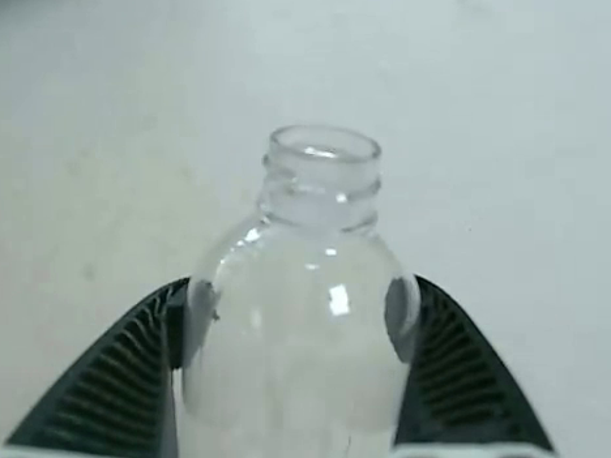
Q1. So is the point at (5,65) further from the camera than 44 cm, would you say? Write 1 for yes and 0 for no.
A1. 0

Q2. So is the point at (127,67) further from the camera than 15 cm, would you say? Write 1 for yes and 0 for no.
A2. 1

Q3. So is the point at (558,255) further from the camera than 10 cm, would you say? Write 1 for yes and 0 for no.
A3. 1

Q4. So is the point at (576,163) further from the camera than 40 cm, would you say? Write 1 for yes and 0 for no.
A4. 0

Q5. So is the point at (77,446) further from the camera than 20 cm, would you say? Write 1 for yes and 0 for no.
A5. 0

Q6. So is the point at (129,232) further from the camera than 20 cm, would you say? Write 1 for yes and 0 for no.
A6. 1

